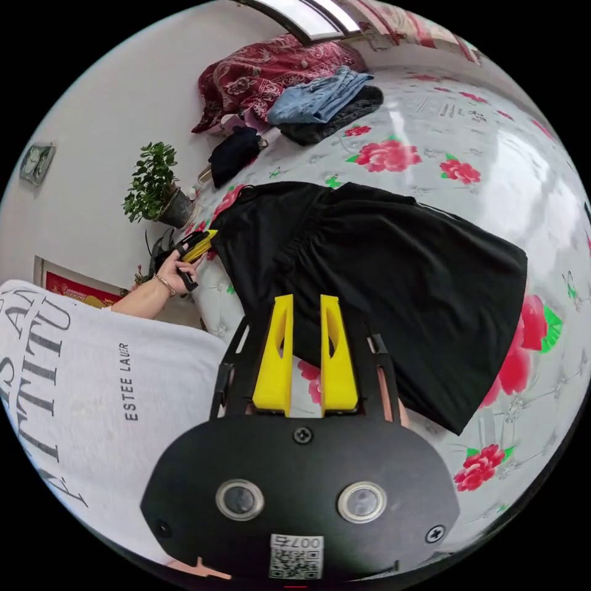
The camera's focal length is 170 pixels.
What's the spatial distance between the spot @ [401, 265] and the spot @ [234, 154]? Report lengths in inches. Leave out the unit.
35.6

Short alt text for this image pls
Handheld gripper over a black garment on a floral bed

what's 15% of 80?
12

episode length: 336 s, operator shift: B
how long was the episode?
336 s

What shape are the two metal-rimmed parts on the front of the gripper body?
They're both round.

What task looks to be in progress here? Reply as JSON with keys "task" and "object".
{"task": "handling or folding clothing", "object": "black garment"}

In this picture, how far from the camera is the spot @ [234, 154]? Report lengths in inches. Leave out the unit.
25.0

